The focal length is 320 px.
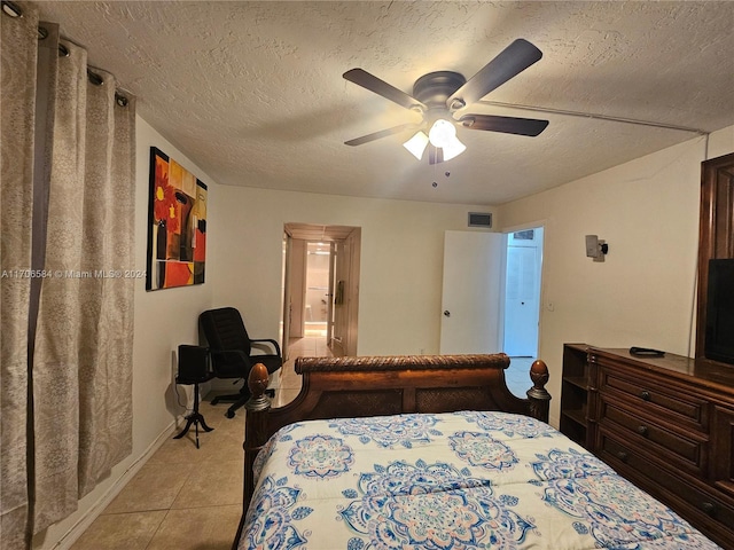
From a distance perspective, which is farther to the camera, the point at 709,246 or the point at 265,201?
the point at 265,201

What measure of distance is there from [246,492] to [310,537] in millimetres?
936

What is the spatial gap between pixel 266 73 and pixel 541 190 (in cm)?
311

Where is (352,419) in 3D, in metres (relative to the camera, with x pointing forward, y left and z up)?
(1.58, 0.07, -0.71)

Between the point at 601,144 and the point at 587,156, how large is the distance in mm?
234

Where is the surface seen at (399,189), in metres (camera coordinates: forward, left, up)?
(3.68, -0.37, 0.97)

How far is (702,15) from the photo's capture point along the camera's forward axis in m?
1.12

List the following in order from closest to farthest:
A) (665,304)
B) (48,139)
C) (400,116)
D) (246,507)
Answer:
(48,139)
(246,507)
(400,116)
(665,304)

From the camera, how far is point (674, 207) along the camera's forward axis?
7.33 ft

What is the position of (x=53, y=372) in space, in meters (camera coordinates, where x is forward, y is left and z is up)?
(1.32, 1.28, -0.40)

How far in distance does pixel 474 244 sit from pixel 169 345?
3.47 m

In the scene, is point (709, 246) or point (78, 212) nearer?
point (78, 212)

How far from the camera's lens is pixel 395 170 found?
2.96 metres

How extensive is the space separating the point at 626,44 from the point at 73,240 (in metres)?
2.40

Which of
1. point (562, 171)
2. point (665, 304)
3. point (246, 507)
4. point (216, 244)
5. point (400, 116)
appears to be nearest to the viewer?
point (246, 507)

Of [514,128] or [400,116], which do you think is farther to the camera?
[400,116]

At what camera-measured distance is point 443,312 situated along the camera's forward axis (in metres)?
4.11

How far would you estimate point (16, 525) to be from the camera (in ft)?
3.90

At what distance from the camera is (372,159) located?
269 cm

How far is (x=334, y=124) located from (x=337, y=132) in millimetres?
118

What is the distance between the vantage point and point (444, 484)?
1107 mm

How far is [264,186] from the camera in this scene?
370 cm

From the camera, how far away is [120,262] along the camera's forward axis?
5.66 ft
